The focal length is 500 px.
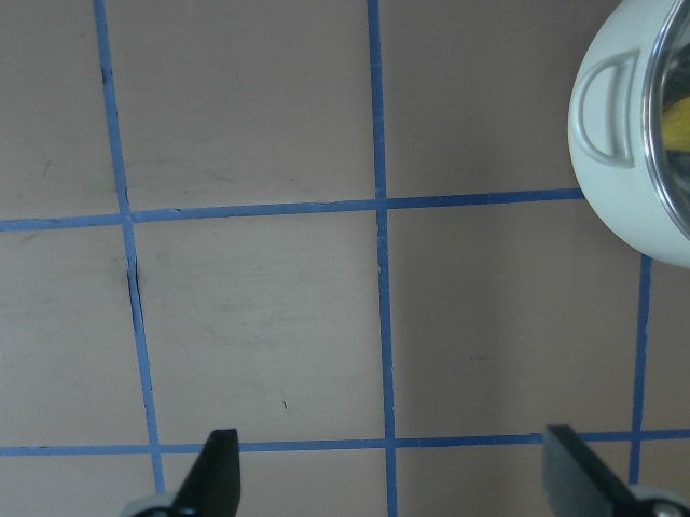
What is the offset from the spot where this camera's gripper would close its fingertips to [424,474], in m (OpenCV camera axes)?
(0.063, 0.160, 0.342)

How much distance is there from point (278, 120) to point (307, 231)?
0.103 meters

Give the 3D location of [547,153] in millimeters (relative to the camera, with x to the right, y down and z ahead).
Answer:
(175, -93, 443)

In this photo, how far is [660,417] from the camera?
0.480 metres

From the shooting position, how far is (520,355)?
1.561 feet

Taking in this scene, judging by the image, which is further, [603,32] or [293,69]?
[293,69]

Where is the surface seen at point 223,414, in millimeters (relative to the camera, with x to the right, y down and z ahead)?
(-126, 157, 500)

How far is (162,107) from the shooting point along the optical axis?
1.479ft

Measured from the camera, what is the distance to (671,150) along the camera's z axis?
370mm

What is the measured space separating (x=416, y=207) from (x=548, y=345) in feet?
0.597

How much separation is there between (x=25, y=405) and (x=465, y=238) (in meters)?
0.473

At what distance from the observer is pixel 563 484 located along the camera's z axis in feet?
0.429

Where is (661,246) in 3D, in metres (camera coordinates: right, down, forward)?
(0.228, -0.009, 0.364)

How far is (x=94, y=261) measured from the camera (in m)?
0.479

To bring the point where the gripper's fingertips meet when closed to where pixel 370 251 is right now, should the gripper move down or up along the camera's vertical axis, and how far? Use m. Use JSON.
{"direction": "up", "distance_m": 0.064}

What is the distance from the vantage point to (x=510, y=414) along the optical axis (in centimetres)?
48.7

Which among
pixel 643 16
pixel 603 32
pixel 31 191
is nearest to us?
pixel 643 16

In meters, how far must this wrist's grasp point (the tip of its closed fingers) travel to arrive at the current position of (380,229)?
0.313

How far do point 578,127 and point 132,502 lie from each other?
54.8cm

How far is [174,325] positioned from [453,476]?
0.316 m

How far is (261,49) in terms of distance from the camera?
1.438 feet

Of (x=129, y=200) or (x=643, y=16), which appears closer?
(x=643, y=16)

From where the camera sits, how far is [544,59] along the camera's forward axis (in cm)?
42.9

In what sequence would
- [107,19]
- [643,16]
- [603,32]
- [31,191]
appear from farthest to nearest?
[31,191], [107,19], [603,32], [643,16]

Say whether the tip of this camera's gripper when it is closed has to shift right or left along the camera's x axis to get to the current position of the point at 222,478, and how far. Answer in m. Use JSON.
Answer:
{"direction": "left", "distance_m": 0.044}

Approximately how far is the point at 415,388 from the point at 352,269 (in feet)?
0.436

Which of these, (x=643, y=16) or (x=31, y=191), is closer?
(x=643, y=16)
